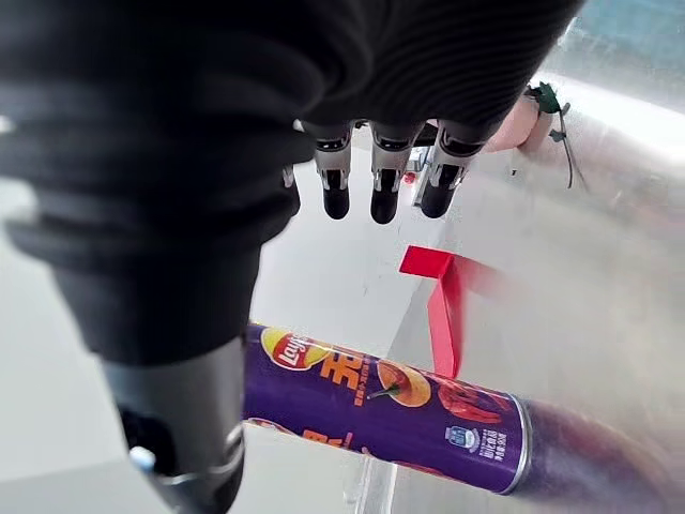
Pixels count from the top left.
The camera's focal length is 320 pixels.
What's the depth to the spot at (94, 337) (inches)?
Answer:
2.2
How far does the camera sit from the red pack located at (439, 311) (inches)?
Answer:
20.2
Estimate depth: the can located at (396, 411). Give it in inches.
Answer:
7.7
